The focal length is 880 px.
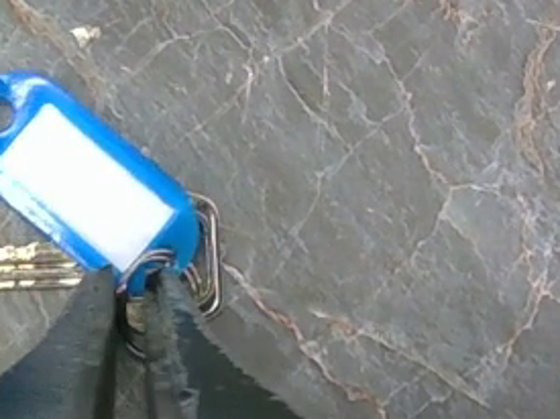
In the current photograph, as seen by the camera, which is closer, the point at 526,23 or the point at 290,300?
the point at 290,300

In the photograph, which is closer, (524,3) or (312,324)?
(312,324)

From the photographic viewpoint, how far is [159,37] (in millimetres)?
163

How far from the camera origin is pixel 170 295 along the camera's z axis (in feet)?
0.426

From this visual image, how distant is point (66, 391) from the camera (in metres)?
0.090

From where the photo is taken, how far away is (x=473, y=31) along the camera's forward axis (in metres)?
0.179

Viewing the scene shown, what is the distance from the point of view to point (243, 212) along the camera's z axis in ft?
0.530

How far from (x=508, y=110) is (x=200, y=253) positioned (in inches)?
2.61

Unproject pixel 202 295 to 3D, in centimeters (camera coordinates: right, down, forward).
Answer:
(-1.4, 1.5, 15.8)

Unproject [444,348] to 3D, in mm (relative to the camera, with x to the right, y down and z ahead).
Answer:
(29, 25, 167)

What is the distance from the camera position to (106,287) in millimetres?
130

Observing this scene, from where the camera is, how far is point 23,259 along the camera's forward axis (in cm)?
15.1

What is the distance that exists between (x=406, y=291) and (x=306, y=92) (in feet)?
0.135

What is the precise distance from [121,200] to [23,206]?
0.055 feet

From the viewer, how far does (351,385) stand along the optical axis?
0.161 m

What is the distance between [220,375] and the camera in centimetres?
9.7

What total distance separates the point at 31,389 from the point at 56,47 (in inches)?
3.35

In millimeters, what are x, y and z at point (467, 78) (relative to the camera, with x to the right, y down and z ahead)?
(35, -25, 177)

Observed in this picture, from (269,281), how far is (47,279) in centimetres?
4.0

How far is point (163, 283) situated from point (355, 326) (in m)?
0.042
